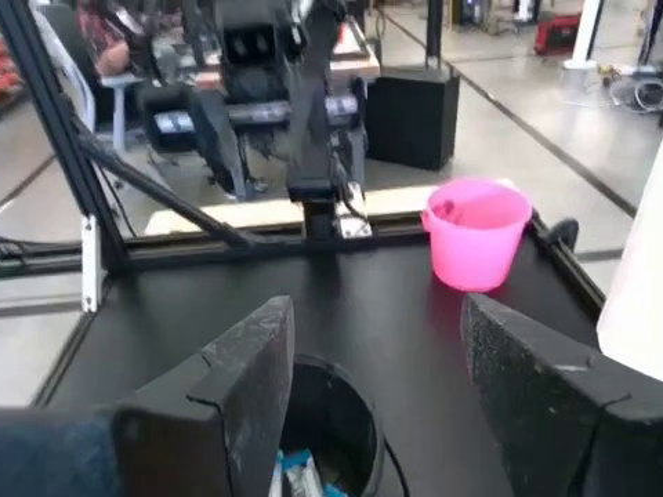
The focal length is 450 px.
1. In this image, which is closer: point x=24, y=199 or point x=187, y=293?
Point x=187, y=293
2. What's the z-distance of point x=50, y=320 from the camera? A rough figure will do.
683 mm
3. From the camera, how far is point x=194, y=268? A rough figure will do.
758 mm
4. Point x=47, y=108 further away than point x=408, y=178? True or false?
False
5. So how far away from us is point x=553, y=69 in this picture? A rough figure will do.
4457 mm
